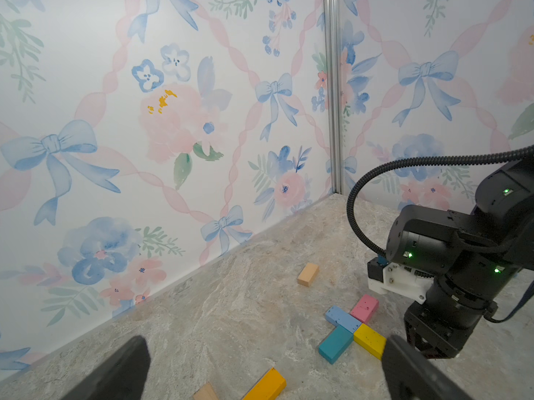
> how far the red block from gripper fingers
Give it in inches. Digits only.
17.2
